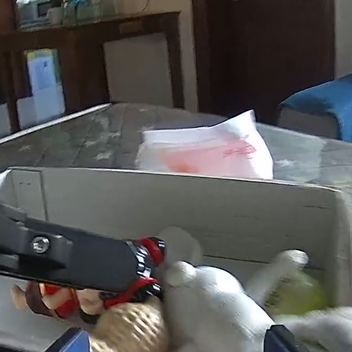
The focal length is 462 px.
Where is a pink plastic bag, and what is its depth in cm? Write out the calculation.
Location: (208, 155)
Edge pixels: (141, 140), (267, 145)
Size in the image = √((267 - 141)² + (145 - 140)²) = 126 px
Real size ≈ 12.1 cm
Distance from the camera = focal length · real size / size in the image = 462 · 12.1 / 126 = 44.4 cm
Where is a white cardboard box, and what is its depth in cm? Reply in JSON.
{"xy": [177, 195], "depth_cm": 34.8}
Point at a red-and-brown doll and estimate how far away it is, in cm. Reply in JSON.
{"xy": [78, 302], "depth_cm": 28.9}
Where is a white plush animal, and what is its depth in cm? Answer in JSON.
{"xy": [226, 312], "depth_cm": 21.6}
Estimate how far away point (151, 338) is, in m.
0.232
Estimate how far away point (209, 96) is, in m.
2.608
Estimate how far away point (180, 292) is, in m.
0.249
